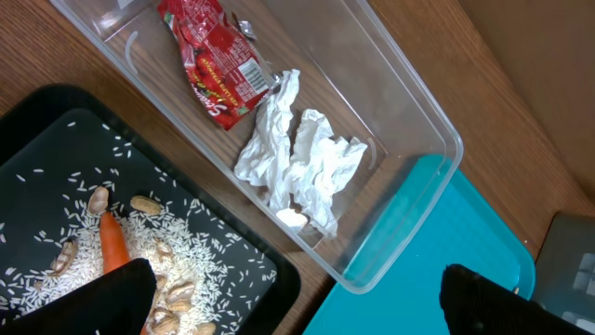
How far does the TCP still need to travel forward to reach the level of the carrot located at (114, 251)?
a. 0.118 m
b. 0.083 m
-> a.
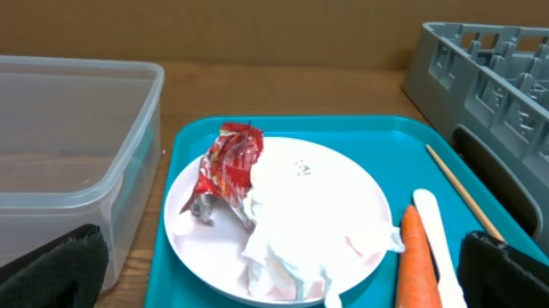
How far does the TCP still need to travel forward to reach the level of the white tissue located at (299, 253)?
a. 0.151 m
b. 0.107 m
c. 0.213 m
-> b.
